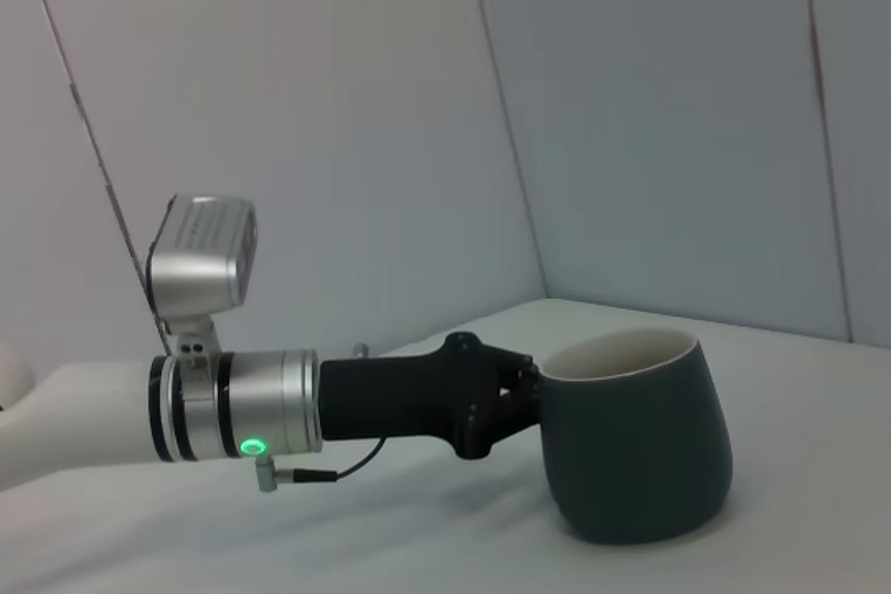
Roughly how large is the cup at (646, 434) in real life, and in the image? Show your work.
Actual size: about 9.2 cm
Edges: (542, 455), (725, 419)
Size in pixels = sqrt((725 - 542)^2 + (455 - 419)^2) = 187 px
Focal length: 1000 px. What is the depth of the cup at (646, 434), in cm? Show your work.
Distance from the camera = focal length * actual size / size in pixels = 1000 * 9.2 / 187 = 49.2 cm
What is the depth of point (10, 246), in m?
0.797
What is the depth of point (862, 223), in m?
0.633
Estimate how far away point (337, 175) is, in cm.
90.3
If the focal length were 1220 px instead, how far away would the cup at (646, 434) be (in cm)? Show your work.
Distance from the camera = focal length * actual size / size in pixels = 1220 * 9.2 / 187 = 60.0 cm
